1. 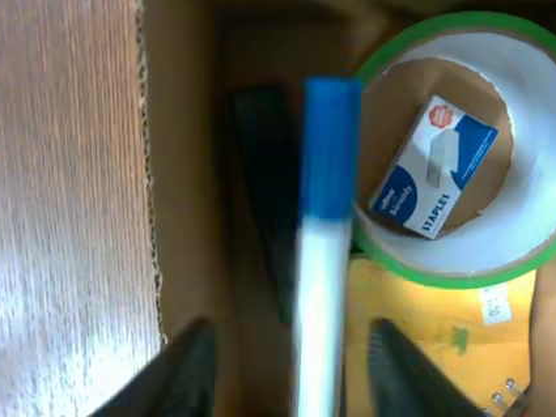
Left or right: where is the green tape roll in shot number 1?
right
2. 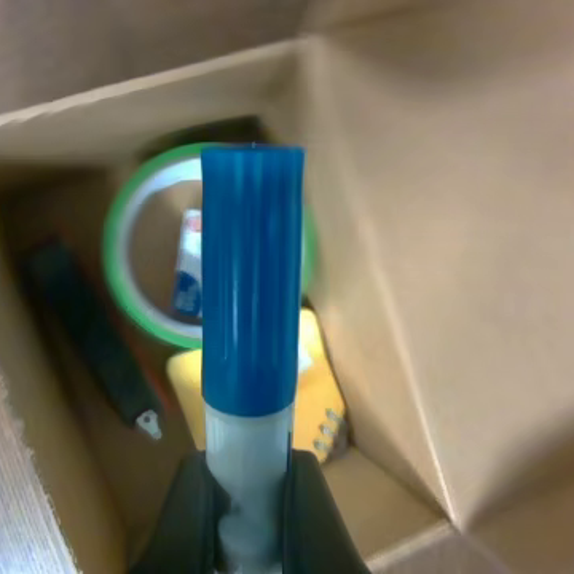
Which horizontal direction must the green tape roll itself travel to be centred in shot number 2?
right
